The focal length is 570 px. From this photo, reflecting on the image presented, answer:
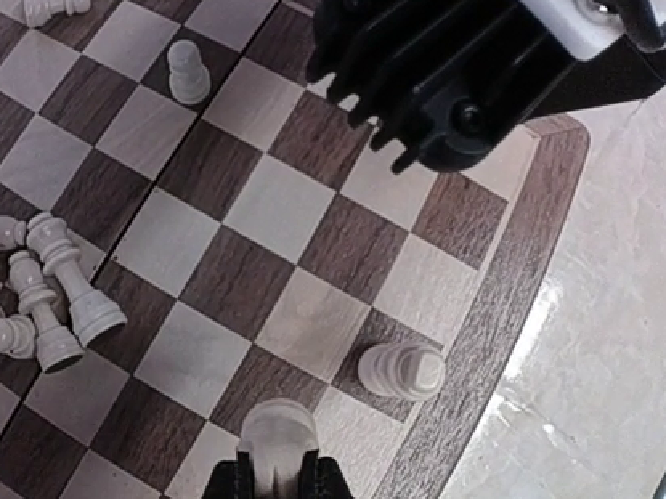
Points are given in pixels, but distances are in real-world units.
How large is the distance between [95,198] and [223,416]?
9.0 cm

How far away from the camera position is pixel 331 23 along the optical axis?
0.280 ft

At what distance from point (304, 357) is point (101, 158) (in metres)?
0.102

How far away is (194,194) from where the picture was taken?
0.196 meters

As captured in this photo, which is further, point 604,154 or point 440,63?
point 604,154

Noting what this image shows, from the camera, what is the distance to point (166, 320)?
0.187m

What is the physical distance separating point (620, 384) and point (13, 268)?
25.1 cm

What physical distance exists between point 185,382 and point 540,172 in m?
0.156

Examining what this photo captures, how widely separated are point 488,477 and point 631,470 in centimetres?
7.4

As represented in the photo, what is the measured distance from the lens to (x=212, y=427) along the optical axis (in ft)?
0.596

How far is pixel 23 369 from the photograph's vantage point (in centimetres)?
17.5

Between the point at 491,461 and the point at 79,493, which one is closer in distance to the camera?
the point at 79,493

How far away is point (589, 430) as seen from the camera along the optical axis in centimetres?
22.6

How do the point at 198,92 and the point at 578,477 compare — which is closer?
the point at 198,92

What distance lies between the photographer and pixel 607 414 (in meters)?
0.228

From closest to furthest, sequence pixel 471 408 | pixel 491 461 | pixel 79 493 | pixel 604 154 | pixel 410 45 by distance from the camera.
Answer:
pixel 410 45, pixel 79 493, pixel 471 408, pixel 491 461, pixel 604 154

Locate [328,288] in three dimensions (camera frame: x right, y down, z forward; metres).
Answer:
(-0.002, 0.013, 0.197)

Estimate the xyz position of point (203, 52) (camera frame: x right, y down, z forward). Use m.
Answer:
(-0.050, -0.077, 0.208)

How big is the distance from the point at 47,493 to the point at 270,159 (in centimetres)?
14.5

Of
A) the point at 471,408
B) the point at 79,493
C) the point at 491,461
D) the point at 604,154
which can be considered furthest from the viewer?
the point at 604,154

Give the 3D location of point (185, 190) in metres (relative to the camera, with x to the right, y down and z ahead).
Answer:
(-0.052, -0.021, 0.196)

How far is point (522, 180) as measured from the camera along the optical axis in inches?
8.51

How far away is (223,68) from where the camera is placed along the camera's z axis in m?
0.207
